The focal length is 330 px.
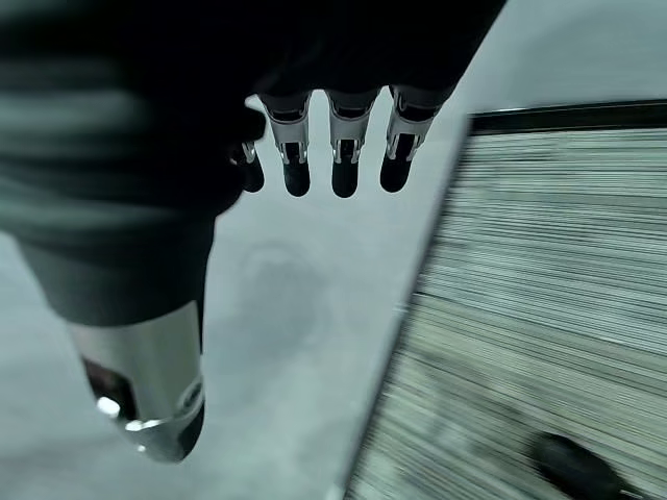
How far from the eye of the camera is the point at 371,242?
0.492m

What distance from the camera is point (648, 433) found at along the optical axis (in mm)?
453

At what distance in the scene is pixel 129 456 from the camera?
0.914ft

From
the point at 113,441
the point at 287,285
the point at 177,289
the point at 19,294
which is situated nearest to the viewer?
the point at 177,289

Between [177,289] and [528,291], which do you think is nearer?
[177,289]

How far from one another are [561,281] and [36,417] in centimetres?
72.3

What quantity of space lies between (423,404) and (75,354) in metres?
0.585

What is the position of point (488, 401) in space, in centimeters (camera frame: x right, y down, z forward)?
(29.9, 24.3, 57.6)

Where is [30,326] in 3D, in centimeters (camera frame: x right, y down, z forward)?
(-18.5, 4.1, 21.2)

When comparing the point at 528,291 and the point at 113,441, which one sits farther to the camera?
the point at 528,291

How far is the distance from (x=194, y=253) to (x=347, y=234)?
1.268 ft

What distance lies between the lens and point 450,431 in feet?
1.938

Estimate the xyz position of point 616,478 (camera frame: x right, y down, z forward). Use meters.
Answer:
(0.425, 0.307, 0.456)

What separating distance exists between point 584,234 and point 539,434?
0.353m

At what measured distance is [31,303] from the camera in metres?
0.210

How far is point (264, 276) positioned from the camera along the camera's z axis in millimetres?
348

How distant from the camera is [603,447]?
47.5 centimetres

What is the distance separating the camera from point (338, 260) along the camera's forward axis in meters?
0.438

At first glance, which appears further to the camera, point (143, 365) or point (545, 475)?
point (545, 475)

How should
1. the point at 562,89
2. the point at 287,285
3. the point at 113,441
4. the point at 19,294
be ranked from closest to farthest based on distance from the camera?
the point at 19,294, the point at 113,441, the point at 287,285, the point at 562,89

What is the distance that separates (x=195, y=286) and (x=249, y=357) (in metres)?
0.308

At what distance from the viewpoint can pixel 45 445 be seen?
231mm

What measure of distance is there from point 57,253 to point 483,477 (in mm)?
681
